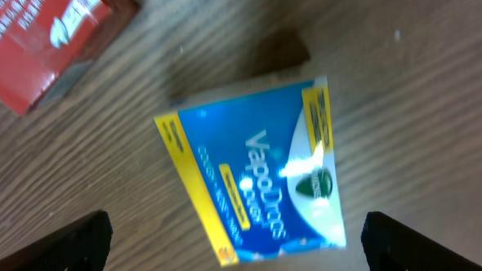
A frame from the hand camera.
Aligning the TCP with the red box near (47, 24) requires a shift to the left.
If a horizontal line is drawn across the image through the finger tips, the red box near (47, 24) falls above it.
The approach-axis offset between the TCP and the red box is 38 millimetres.
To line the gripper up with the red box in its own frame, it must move 66 millimetres up.
